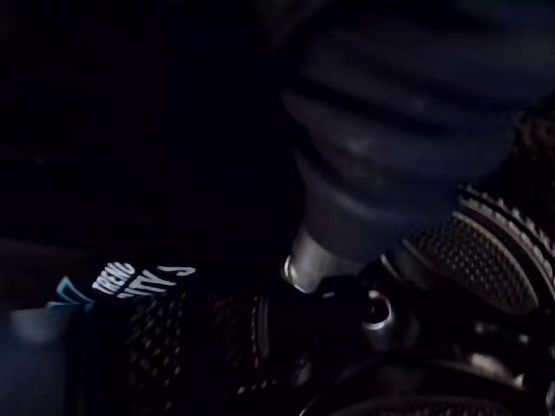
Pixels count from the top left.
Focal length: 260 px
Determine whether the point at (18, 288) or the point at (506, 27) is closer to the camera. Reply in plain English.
Going with the point at (506, 27).
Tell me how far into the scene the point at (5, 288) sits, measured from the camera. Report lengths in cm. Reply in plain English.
I'd say 10.4 cm.
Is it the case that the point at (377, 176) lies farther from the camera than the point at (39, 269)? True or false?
False
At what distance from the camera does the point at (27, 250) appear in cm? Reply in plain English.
It's 9.5 cm away.
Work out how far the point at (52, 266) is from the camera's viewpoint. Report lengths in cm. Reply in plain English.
Looks like 10.4 cm.
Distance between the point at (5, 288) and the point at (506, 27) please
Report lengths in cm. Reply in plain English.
The distance is about 17.0 cm.
